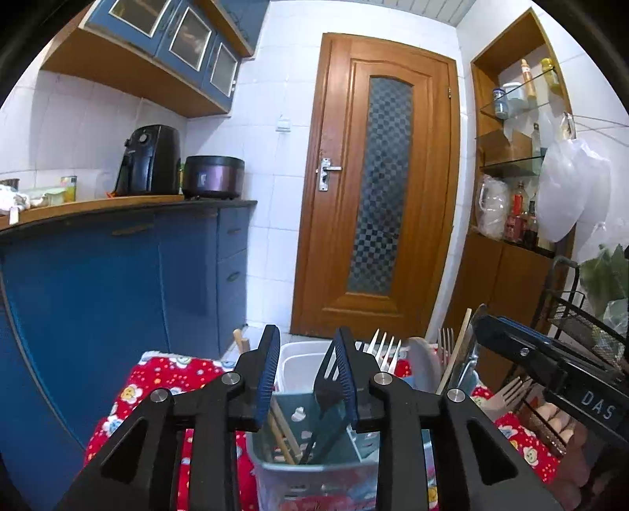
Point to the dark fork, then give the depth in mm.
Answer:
(328, 397), 147 mm

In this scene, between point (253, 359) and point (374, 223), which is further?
point (374, 223)

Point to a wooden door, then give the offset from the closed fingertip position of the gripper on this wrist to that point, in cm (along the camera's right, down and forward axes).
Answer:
[377, 189], offset (36.6, -46.6, 108.9)

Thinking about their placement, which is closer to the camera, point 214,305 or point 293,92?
point 214,305

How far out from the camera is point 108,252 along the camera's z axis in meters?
0.39

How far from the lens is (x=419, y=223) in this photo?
1243mm

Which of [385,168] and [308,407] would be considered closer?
[308,407]

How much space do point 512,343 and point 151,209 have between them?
70.2cm

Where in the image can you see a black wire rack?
(582,322)

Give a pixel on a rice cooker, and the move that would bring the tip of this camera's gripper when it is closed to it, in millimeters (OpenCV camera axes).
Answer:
(214, 177), offset (-431, -453, 860)

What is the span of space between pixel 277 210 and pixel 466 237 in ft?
3.47

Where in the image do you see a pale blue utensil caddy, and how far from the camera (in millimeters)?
(315, 472), 92 millimeters

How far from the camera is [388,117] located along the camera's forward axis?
3.610 feet

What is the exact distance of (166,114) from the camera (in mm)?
970

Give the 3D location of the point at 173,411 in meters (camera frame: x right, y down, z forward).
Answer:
(-0.045, 0.047, 0.061)

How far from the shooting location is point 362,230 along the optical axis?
4.217ft

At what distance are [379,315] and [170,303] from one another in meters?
1.14

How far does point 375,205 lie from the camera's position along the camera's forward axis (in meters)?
1.24

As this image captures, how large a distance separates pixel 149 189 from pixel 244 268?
2.520 feet

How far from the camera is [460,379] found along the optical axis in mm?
174

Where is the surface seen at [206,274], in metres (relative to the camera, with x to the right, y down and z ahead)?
(-0.413, 0.020, 0.909)

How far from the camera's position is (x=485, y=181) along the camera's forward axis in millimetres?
921

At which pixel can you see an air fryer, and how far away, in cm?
(148, 159), 64.8 cm
